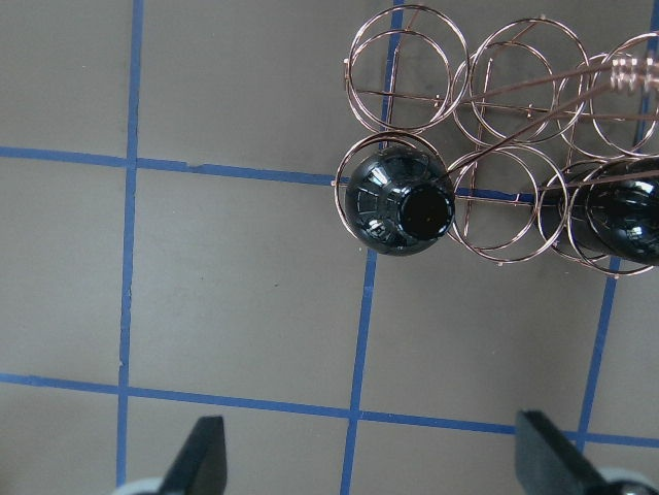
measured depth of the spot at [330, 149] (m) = 0.461
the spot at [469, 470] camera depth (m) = 0.507
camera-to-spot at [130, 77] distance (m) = 0.455
